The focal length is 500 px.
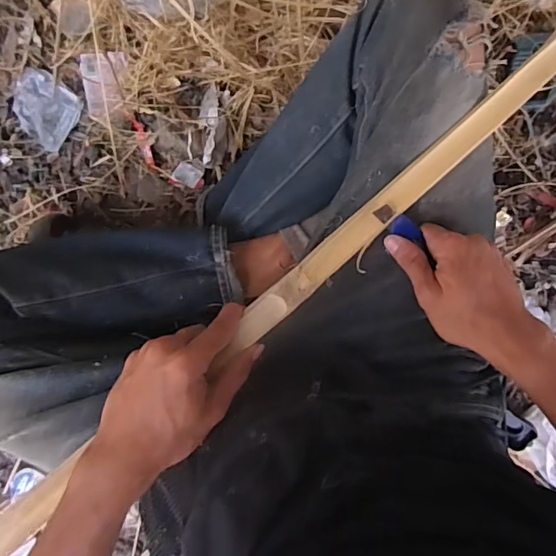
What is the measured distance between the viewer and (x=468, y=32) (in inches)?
16.53

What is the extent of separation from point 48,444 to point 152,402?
0.685 feet

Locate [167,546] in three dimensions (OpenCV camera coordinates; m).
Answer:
(-0.098, 0.240, 0.498)

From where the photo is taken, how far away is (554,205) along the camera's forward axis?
0.697 meters

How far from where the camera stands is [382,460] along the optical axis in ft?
1.425

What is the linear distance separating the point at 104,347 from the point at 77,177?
27.6 centimetres

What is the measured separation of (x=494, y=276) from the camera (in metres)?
0.411

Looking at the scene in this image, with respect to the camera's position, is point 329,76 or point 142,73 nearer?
point 329,76

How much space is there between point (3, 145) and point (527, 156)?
73.9 cm

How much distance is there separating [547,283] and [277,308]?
0.488 metres

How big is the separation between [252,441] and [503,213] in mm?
495

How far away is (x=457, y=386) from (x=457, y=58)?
0.302 meters

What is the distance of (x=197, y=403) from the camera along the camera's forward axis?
0.392 metres

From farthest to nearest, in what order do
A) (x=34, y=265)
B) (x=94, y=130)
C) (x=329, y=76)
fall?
(x=94, y=130)
(x=34, y=265)
(x=329, y=76)

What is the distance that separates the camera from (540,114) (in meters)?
0.670

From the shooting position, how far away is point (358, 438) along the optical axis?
0.444 m

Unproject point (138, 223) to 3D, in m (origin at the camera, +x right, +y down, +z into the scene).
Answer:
(-0.203, -0.086, 0.744)

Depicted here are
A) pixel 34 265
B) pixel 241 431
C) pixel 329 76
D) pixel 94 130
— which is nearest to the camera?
pixel 241 431

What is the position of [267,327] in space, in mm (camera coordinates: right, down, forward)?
(-7, 38, 433)

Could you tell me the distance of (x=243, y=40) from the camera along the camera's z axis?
0.619 metres

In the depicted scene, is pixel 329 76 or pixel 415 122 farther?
pixel 329 76

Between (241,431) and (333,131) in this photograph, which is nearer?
(241,431)

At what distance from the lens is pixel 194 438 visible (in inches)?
15.84
